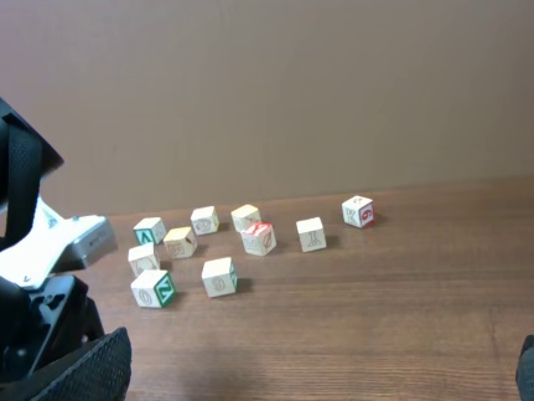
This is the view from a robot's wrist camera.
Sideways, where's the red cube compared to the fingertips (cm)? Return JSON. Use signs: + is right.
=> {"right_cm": -8.2}
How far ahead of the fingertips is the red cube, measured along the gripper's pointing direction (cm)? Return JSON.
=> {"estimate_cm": 36.0}
